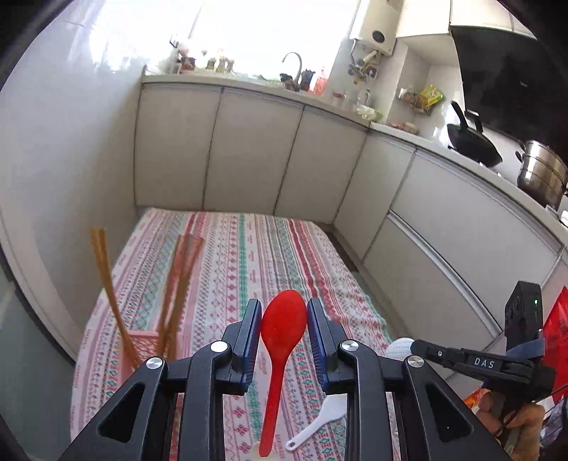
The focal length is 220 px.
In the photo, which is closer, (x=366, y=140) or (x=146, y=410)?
(x=146, y=410)

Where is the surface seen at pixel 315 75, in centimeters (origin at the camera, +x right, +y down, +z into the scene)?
(22.3, -131.3, 125.2)

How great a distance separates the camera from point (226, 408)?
0.805 ft

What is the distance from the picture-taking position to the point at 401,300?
0.844m

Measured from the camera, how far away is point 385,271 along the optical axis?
95.1 centimetres

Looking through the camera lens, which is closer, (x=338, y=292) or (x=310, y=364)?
(x=310, y=364)

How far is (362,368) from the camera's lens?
0.065m

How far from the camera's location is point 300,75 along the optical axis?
1149 millimetres

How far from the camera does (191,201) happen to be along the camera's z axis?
108.4 centimetres

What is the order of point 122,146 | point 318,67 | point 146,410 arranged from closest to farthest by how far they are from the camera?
point 146,410
point 122,146
point 318,67

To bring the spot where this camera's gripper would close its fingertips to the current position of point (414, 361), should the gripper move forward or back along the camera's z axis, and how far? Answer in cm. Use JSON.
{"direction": "back", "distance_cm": 6.6}

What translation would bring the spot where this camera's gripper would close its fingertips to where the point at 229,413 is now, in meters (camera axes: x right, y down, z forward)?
(-0.079, 0.200, 0.110)

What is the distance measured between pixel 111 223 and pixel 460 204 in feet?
4.521

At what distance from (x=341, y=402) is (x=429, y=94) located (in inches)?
72.15

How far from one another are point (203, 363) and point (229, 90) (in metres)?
1.075

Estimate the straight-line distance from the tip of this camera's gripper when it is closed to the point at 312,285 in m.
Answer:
0.402

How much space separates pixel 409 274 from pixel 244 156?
0.941 m

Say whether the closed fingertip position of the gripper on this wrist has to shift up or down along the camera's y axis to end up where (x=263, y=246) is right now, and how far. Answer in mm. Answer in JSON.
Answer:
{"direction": "up", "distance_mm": 42}

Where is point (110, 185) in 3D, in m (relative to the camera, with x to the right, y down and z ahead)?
(-0.715, -0.259, 0.654)

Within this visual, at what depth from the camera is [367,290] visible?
1062mm

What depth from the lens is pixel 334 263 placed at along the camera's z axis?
619mm

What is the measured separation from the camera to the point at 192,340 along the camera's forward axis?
1.046ft

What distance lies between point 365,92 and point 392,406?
181.4cm

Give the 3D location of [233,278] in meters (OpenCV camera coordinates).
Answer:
(-0.115, 0.065, 0.472)

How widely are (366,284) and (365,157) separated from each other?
706 mm

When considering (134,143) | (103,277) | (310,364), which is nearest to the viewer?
(103,277)
